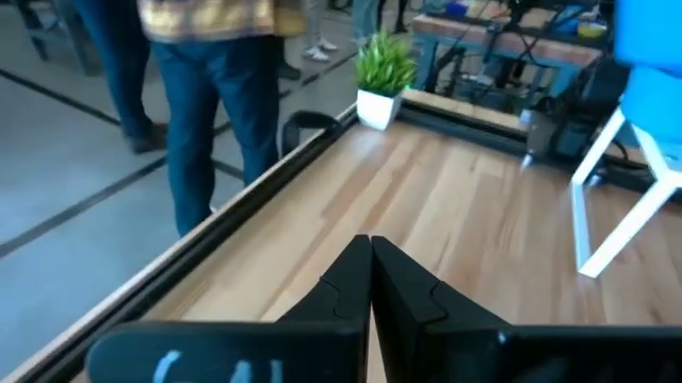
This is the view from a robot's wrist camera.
- camera-to-pixel <465, 351> distance: 46 millimetres
- viewer distance to pixel <82, 214>: 1649 millimetres
- nearer item, pixel <464, 183> vs pixel <143, 225>: Pixel <464, 183>
- real distance pixel <143, 225> to pixel <38, 197>: 601 millimetres
- pixel <617, 71> observed depth: 494 millimetres
- pixel <465, 142> depth (from camera): 653 millimetres
- Euclidean distance pixel <465, 142> to pixel <617, 71>: 243 millimetres
- depth of pixel <38, 197>: 1714 millimetres
